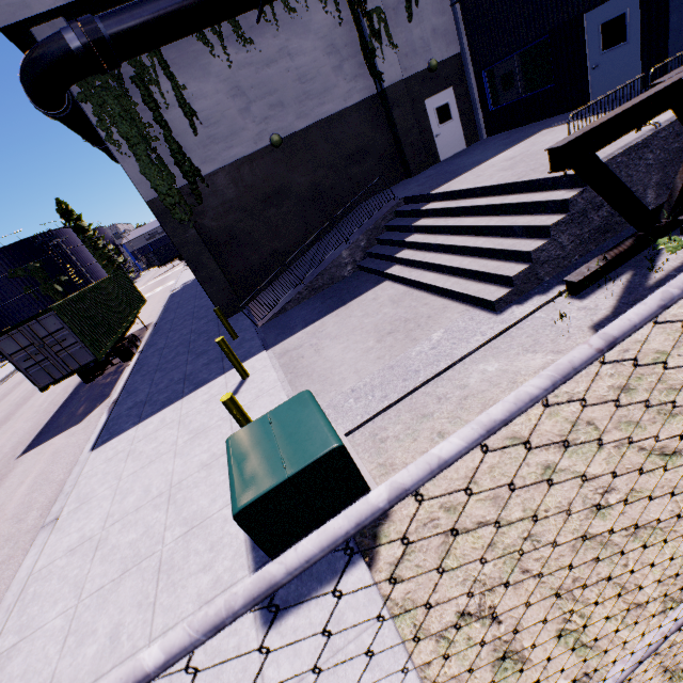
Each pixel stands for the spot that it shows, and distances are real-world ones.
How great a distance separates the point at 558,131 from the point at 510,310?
24.4 feet

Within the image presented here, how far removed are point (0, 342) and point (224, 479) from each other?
38.3 feet

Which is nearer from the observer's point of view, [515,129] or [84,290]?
[515,129]

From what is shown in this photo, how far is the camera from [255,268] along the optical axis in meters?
14.3

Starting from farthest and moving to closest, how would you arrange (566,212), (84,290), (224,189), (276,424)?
1. (84,290)
2. (224,189)
3. (566,212)
4. (276,424)

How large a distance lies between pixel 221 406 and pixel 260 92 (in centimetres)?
1154

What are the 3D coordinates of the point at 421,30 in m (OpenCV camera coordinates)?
(3.13, -12.23, 13.43)

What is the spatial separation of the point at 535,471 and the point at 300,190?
1327cm

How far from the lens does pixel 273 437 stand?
4.15 meters

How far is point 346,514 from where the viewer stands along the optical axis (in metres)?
0.57

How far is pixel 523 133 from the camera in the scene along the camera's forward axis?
12.2 meters

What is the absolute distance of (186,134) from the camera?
1205 cm

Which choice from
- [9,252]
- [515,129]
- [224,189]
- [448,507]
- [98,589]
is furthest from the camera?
[9,252]

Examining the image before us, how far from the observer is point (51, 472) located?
9344 mm

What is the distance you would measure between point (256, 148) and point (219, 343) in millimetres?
8877

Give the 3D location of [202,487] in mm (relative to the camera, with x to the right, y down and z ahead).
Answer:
(-2308, 2414, 5660)

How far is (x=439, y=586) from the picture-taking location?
10.5 feet

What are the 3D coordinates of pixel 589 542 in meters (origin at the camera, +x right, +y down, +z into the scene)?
(2.18, 1.77, 3.01)

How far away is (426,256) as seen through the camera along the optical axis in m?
8.98

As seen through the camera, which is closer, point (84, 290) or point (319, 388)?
point (319, 388)

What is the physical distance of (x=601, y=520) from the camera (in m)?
3.11

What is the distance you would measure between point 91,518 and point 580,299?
9533mm

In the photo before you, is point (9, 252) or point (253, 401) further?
point (9, 252)
